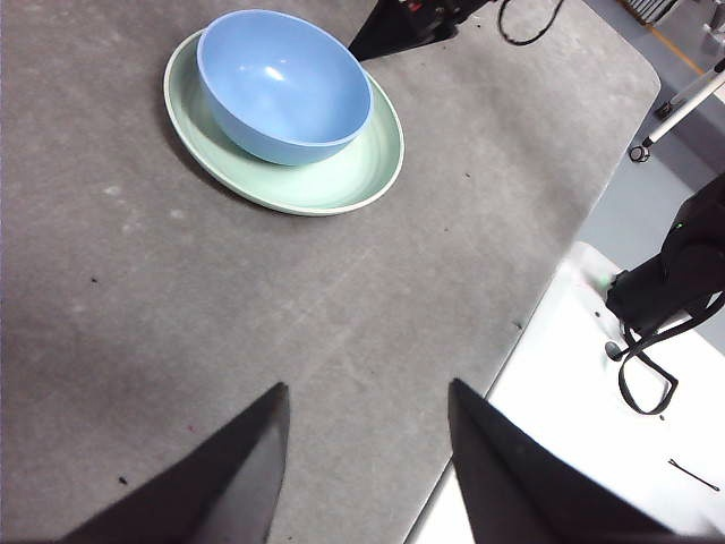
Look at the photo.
distance camera to the spot at (682,145)	234.9 centimetres.
the spot at (582,203) depth	57.5 centimetres.
d_depth(the spot at (566,218), the spot at (296,332))	18.8 centimetres.
estimated depth of the spot at (278,81)	45.7 centimetres.
more distant of the spot at (504,58) / the spot at (54,125)	The spot at (504,58).
estimated 3D distance, the spot at (566,218) to the spot at (582,203)	4.1 centimetres.
